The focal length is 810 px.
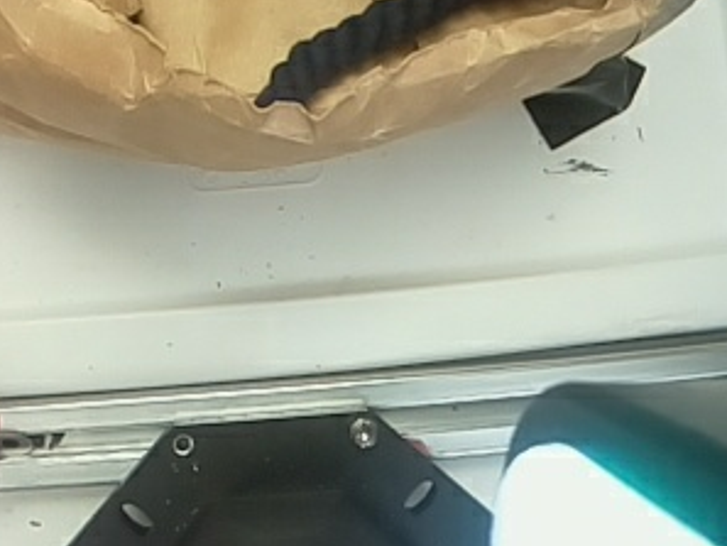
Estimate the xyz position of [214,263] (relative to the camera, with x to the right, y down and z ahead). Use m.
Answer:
(-0.051, -0.003, 0.284)

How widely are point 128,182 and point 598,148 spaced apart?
0.168 metres

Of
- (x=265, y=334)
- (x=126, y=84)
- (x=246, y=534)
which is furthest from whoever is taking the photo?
(x=265, y=334)

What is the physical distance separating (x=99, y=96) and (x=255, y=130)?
36 mm

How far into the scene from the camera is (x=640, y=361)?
31.2 centimetres

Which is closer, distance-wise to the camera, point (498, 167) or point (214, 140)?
point (214, 140)

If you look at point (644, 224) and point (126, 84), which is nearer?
point (126, 84)

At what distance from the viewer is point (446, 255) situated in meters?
0.299

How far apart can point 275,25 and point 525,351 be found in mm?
146

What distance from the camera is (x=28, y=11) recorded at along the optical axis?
15.2cm

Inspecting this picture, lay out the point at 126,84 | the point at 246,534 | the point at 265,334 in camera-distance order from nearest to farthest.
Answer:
the point at 126,84, the point at 246,534, the point at 265,334

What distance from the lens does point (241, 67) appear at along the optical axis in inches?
11.12

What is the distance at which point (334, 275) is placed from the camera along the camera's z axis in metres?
0.292

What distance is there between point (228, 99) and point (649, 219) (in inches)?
8.15

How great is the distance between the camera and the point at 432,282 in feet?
0.979

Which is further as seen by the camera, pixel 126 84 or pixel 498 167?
pixel 498 167

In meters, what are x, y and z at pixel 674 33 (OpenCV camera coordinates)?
(0.113, -0.087, 0.309)

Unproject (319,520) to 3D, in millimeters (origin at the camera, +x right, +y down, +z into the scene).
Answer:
(-13, 73, 250)

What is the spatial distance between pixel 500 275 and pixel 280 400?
8.9 centimetres

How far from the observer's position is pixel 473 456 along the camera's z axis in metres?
0.302

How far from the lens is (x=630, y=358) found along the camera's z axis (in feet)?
1.021

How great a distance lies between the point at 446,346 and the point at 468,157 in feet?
0.220

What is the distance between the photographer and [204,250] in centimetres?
28.3
